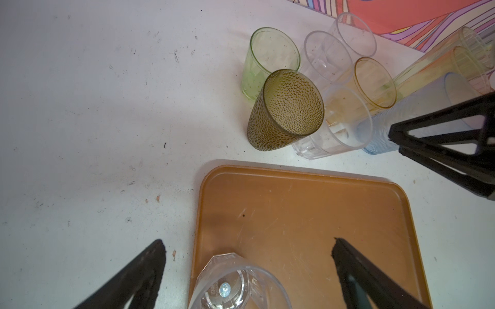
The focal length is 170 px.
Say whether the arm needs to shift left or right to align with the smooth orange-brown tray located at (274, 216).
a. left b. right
b

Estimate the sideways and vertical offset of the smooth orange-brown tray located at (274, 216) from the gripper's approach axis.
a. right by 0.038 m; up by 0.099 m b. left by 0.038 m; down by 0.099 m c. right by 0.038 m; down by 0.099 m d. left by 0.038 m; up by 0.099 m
c

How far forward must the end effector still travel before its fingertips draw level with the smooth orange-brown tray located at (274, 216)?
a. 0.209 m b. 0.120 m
b

